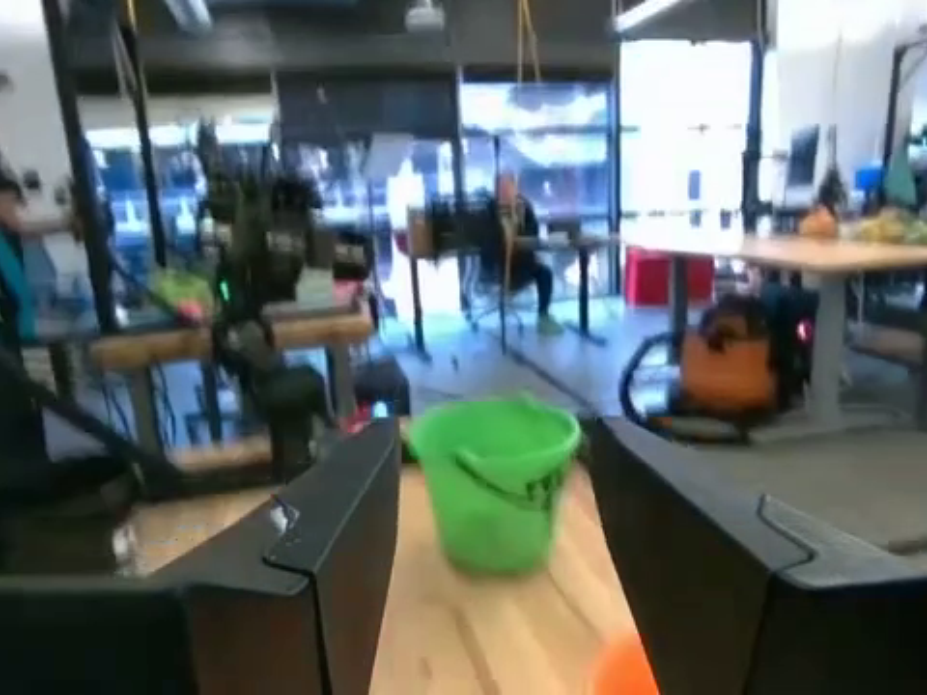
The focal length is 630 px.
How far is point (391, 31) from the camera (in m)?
4.629
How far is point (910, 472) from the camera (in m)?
2.556
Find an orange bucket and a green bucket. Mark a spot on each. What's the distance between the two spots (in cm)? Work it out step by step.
Orange bucket: at (624, 668), depth ≈ 34.0 cm
Green bucket: at (479, 495), depth ≈ 55.4 cm
Gap in the image plane ≈ 8.3 cm
Depth gap = 55.4 − 34.0 = 21.4 cm
Total distance = √(gap in the image plane² + depth gap²) = √(8.3² + 21.4²) = 23.0 cm
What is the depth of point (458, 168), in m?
4.872
